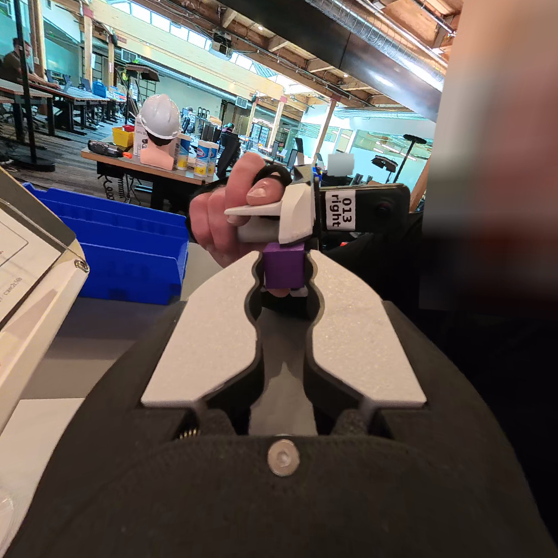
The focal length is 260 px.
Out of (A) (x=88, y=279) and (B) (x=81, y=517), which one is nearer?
(B) (x=81, y=517)

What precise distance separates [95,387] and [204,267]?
1.893 feet

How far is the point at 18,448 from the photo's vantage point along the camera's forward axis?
24.1 centimetres

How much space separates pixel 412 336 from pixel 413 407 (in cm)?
2.3

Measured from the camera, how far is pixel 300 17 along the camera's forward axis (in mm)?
3276

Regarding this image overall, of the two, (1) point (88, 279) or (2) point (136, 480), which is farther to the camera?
(1) point (88, 279)

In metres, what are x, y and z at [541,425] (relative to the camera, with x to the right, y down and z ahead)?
(0.277, 0.154, 0.269)

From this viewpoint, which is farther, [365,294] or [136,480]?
[365,294]

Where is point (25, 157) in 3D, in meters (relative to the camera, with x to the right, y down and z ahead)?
(-2.968, -1.438, 3.149)

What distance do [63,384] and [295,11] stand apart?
4559mm

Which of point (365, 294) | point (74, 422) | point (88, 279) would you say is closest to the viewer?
point (74, 422)

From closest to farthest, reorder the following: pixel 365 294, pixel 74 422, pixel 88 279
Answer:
pixel 74 422, pixel 365 294, pixel 88 279

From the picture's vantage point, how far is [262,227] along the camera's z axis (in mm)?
208

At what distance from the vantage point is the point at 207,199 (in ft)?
0.710

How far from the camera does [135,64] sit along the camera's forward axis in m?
2.756

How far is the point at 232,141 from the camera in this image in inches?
102.34

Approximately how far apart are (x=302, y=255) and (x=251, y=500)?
0.326ft

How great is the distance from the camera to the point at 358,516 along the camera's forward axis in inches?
1.66

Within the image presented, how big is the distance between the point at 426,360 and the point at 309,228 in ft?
0.297

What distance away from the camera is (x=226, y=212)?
17.1cm

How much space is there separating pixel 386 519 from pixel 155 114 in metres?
1.764

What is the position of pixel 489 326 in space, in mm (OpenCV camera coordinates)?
(265, 58, 321)

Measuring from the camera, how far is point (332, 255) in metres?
0.501
